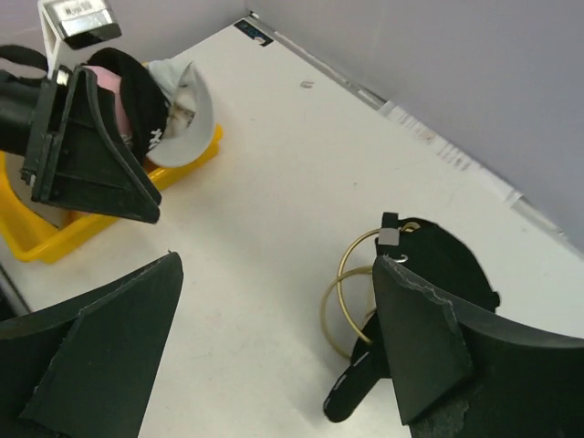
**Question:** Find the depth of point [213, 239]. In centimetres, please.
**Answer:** 60.1

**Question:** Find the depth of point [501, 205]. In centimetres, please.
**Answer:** 64.7

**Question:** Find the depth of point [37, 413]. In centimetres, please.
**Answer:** 6.8

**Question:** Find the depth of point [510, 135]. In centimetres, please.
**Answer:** 61.6

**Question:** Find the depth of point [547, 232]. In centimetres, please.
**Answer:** 63.5

